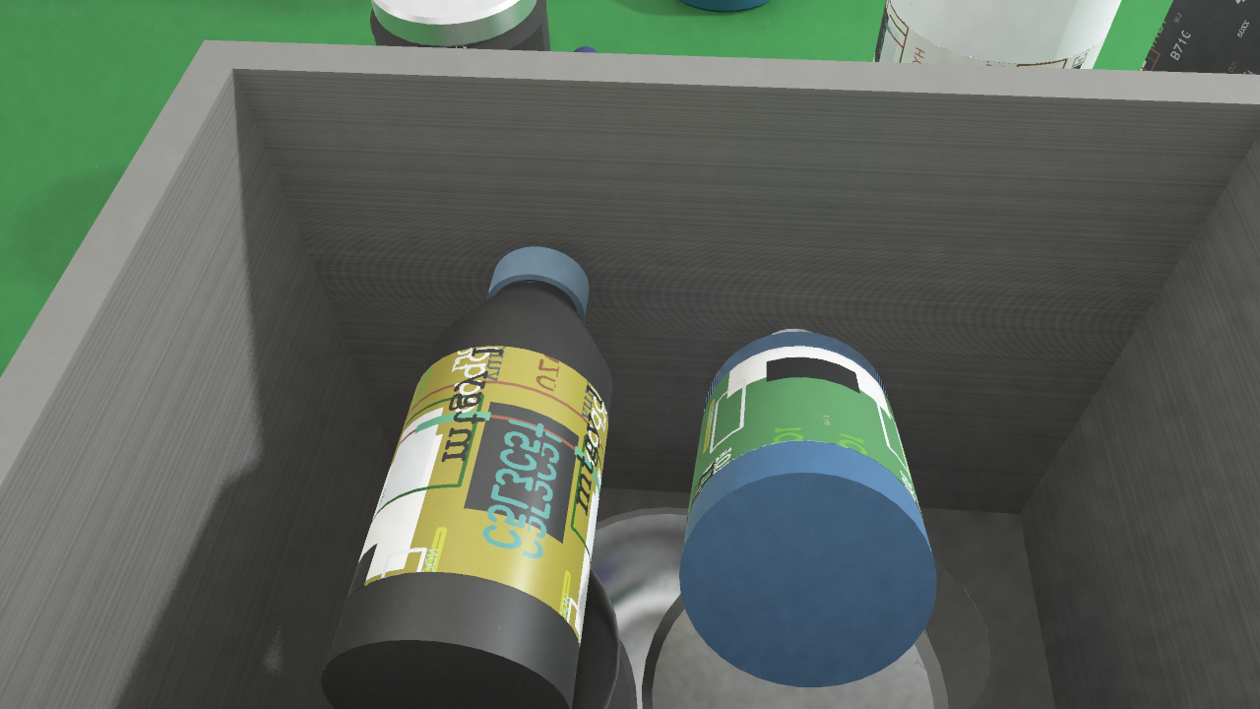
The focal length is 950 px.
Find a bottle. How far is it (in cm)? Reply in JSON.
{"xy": [485, 510], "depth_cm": 20.2}
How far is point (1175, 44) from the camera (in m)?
0.403
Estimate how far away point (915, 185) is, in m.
0.273
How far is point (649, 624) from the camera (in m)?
0.382
